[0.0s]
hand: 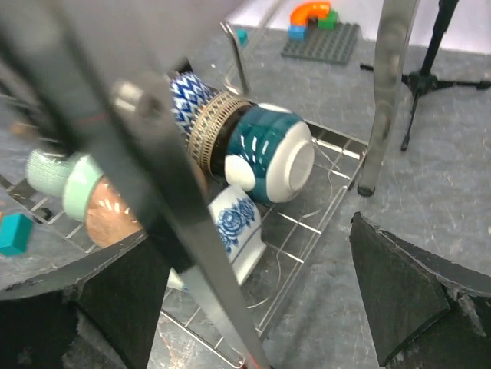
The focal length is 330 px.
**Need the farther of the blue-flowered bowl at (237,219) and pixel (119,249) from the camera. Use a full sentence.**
Of the blue-flowered bowl at (237,219) and pixel (119,249), the one sitting further away is the blue-flowered bowl at (237,219).

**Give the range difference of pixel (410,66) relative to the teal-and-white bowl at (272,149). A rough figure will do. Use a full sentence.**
Relative to the camera, pixel (410,66) is deeper than the teal-and-white bowl at (272,149) by 0.27 m.

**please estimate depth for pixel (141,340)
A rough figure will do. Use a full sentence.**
The range from the camera to pixel (141,340) is 0.11 m.

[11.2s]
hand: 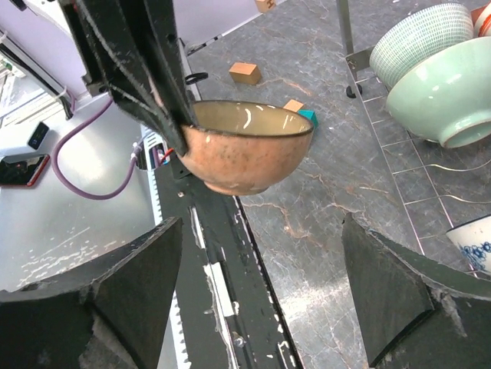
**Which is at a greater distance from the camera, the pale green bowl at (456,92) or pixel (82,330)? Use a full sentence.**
Seen from the camera, of the pale green bowl at (456,92) and pixel (82,330) the further one is the pale green bowl at (456,92).

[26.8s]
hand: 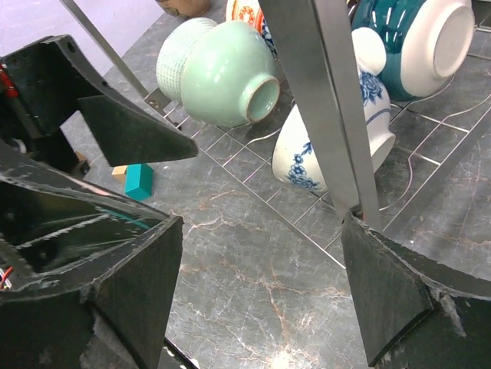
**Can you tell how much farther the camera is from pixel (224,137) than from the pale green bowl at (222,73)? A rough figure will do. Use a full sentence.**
Seen from the camera, pixel (224,137) lies further off than the pale green bowl at (222,73) by about 0.14 m.

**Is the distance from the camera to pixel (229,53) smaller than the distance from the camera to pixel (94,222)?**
no

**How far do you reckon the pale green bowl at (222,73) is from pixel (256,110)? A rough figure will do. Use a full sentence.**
distance from the pale green bowl at (222,73) to pixel (256,110) is roughly 0.05 m

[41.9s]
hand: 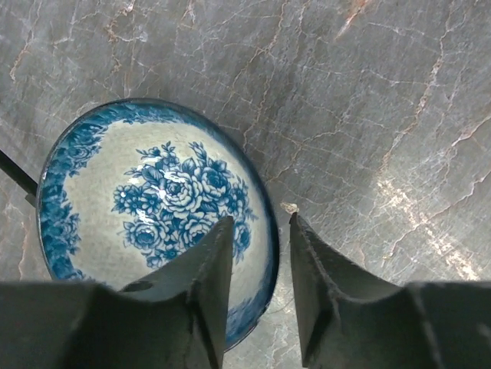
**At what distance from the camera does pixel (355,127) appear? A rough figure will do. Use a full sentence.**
In this image, the depth of pixel (355,127) is roughly 0.17 m.

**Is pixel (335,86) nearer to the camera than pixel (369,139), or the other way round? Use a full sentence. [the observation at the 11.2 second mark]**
Of pixel (369,139) and pixel (335,86), nearest the camera position is pixel (369,139).

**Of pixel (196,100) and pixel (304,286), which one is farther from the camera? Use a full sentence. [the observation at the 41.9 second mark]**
When pixel (304,286) and pixel (196,100) are compared by camera distance, the farther is pixel (196,100).

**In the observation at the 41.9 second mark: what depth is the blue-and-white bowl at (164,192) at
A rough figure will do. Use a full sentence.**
Relative to the camera, the blue-and-white bowl at (164,192) sits at a depth of 0.16 m.

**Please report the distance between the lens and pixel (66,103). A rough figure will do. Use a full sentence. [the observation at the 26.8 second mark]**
The camera sees pixel (66,103) at a depth of 0.24 m.

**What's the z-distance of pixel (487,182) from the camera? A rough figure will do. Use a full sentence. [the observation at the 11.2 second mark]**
The distance between the lens and pixel (487,182) is 0.34 m.

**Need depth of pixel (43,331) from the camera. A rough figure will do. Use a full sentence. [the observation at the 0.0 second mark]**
The distance from the camera to pixel (43,331) is 0.06 m.

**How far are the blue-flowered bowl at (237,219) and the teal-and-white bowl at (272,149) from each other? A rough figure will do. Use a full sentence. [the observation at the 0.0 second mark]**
The actual distance between the blue-flowered bowl at (237,219) and the teal-and-white bowl at (272,149) is close to 0.07 m.

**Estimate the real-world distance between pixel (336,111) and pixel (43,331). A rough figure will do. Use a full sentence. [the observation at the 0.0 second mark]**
The segment joining pixel (336,111) and pixel (43,331) has a length of 0.53 m.

